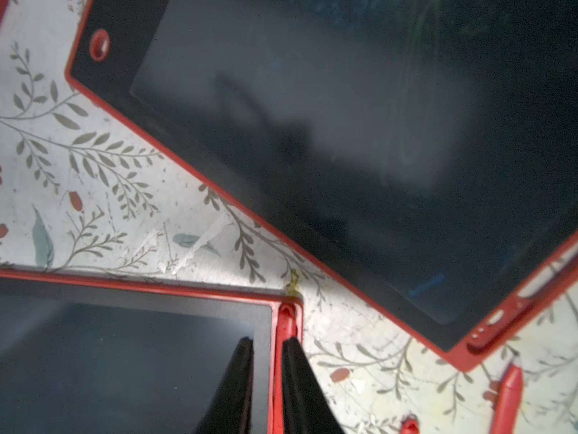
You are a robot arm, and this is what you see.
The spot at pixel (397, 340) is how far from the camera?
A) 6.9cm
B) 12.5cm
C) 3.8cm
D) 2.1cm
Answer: B
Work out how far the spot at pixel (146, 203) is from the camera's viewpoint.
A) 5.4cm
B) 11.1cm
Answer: B
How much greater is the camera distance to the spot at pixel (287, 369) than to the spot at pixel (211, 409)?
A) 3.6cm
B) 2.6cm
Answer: B
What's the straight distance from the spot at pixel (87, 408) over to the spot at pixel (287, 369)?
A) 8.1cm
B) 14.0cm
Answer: B
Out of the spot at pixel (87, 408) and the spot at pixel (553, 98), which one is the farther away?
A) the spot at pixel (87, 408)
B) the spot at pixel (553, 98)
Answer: A
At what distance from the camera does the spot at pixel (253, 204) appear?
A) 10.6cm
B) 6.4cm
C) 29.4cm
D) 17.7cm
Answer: A
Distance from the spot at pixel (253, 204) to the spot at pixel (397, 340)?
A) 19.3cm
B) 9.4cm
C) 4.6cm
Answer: B
